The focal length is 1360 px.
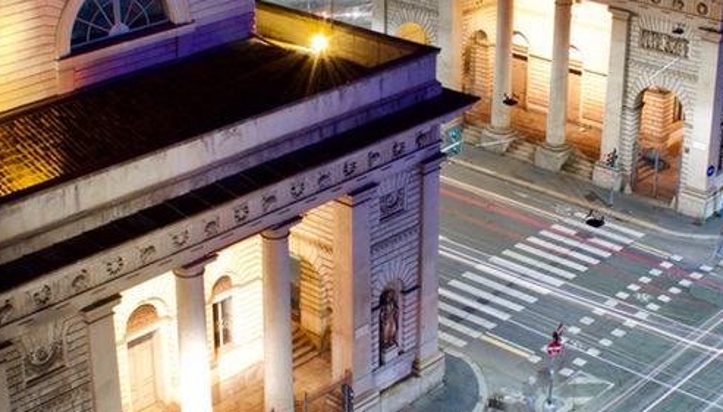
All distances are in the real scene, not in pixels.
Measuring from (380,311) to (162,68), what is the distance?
10706 mm

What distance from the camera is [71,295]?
35539mm

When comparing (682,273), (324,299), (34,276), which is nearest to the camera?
(34,276)

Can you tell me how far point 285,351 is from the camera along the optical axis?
1639 inches

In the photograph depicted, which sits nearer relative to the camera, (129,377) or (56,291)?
(56,291)

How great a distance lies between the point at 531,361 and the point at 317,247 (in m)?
9.63

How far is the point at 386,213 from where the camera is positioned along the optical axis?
43.5m

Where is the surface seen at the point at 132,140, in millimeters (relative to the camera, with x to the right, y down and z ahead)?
(-6341, -1851, 38176)

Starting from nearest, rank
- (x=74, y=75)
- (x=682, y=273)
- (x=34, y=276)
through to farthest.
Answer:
(x=34, y=276) → (x=74, y=75) → (x=682, y=273)

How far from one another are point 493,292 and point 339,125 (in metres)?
16.1

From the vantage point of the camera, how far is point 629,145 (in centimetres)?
6251

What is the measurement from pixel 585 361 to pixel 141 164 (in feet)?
68.8

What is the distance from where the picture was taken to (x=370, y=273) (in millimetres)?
43780

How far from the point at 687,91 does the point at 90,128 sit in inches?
1192

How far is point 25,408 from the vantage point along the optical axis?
35880mm

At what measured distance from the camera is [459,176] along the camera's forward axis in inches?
2571

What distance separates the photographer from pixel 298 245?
1861 inches

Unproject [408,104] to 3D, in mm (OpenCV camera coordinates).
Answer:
(1509, -3239, 43397)

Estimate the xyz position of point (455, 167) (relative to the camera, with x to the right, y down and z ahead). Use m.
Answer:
(4.58, -1.87, 66.10)

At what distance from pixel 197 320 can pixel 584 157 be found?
104 ft

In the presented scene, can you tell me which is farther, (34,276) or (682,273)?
(682,273)

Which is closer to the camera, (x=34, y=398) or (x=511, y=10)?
(x=34, y=398)

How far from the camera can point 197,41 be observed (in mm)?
43514
